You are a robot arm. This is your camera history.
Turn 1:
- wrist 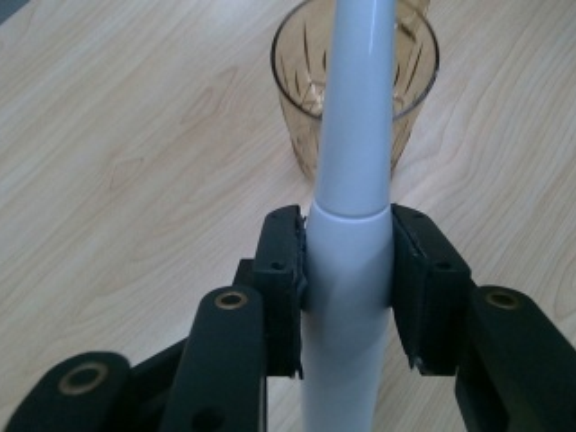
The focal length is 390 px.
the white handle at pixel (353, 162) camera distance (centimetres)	8.2
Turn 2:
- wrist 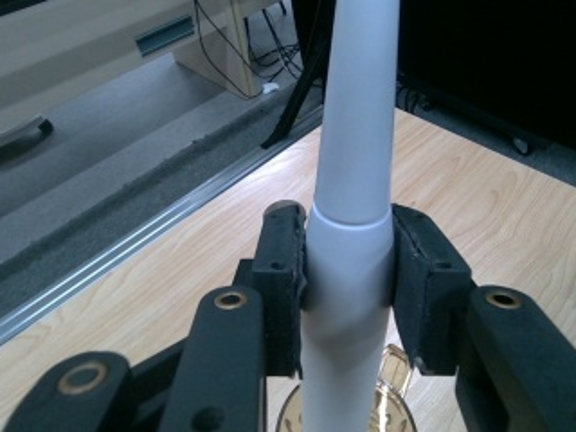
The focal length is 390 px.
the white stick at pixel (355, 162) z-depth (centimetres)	8.2
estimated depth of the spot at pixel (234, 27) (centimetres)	144.0
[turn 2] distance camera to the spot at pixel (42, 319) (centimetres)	39.2
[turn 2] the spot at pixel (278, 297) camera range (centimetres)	7.7
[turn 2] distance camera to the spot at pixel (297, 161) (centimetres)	50.3
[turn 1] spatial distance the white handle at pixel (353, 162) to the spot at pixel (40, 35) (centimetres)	35.5
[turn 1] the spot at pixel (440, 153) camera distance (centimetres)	26.3
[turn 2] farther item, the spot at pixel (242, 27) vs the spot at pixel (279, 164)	spot at pixel (242, 27)
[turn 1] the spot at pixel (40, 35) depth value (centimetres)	32.7
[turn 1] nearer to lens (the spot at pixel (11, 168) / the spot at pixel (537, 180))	spot at pixel (537, 180)
